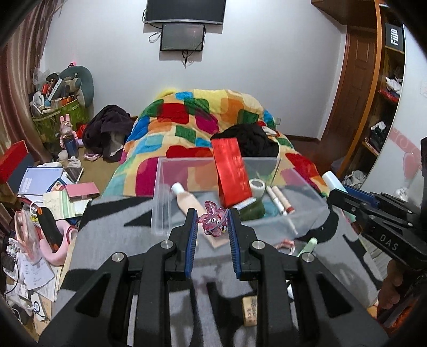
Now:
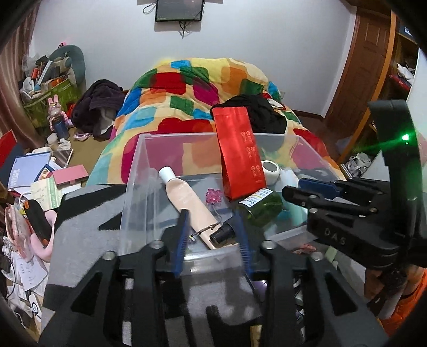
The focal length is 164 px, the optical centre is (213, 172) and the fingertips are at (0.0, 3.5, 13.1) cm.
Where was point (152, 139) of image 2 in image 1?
[167, 162]
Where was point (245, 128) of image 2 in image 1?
[235, 154]
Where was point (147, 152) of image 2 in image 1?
[163, 171]
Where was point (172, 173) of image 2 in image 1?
[182, 187]
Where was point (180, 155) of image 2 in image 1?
[186, 175]
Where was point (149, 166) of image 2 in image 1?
[163, 182]
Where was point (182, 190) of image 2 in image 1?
[189, 199]
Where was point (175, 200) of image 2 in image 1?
[184, 207]
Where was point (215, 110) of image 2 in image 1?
[213, 141]
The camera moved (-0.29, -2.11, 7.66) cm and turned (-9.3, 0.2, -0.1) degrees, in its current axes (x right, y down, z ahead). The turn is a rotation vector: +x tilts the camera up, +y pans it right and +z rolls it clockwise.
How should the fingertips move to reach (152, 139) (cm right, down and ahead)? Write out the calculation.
Same point in image 1: (167, 162)
Lens distortion: too large to triangulate
Depth by eye ~ 19.9 cm
Right of the camera ~ -7.9 cm
Down from the camera ~ -4.2 cm
Offset = (right, down, depth) - fingertips = (-7.9, -4.2, 19.9) - (0.0, 3.5, 13.1) = (-7.9, -7.7, 6.8) cm
If I closed now, would that point be between the fingertips? no
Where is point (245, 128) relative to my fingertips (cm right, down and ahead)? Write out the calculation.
Same point in image 1: (235, 154)
Lens distortion: small
Without the rotation = (235, 154) rotated by (9.3, -0.2, 0.1) degrees = (235, 126)
Shift in x = 235 - 245 = -10 px
Pixels from centre = 235 - 213 = 22 px
Depth = (focal length * move right - pixels from centre * move ahead) / shift = (164 * (-0.29) - 22 * 7.66) / (-10) = (-47.56 - 168.52) / (-10) = -216.08 / (-10) = 21.6 cm
Right of the camera ~ 4.3 cm
Down from the camera ~ -6.0 cm
Offset = (right, down, depth) - fingertips = (4.3, -6.0, 21.6) - (0.0, 3.5, 13.1) = (4.3, -9.5, 8.5) cm
If I closed now, would that point be between the fingertips? no
